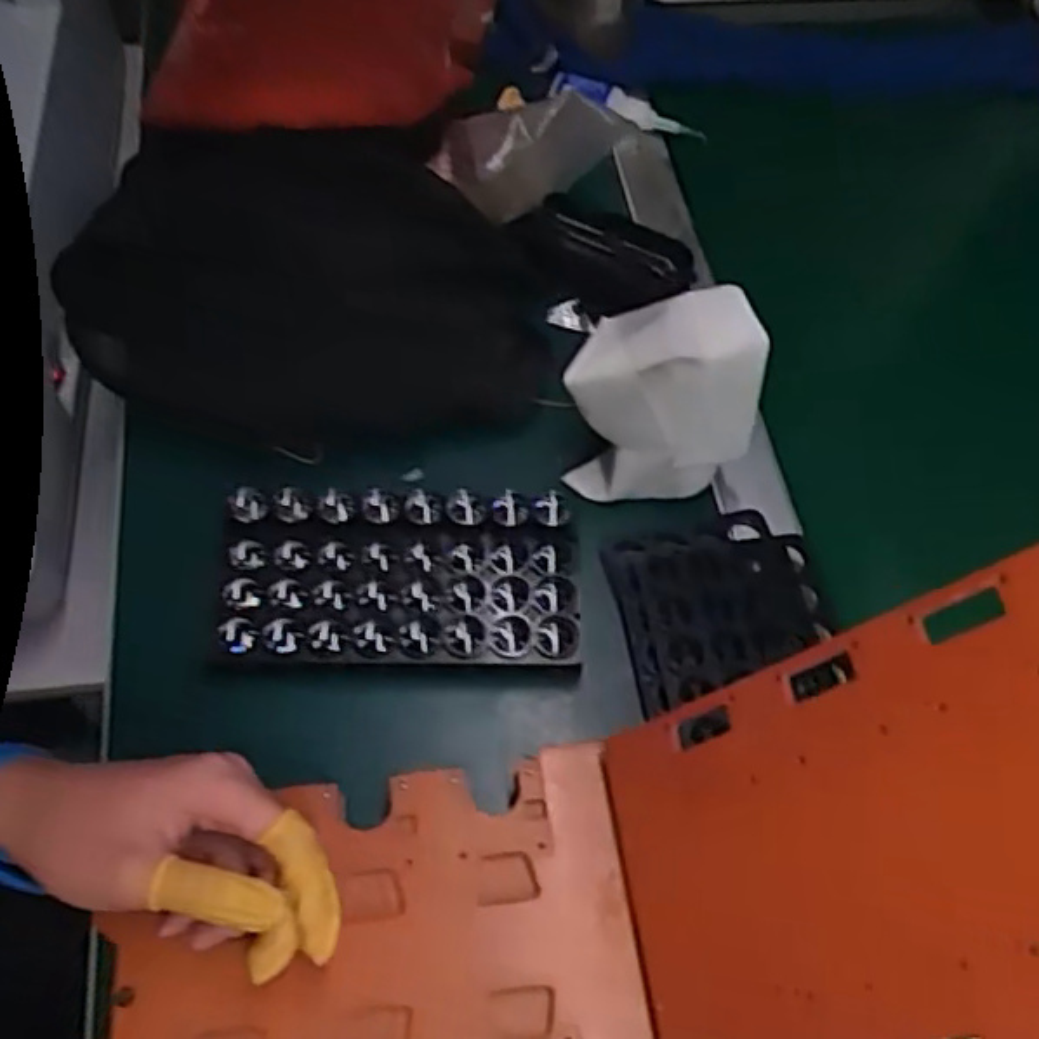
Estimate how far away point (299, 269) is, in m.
0.600
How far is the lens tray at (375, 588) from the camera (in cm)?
53.1
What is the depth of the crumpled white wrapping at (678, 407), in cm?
54.8
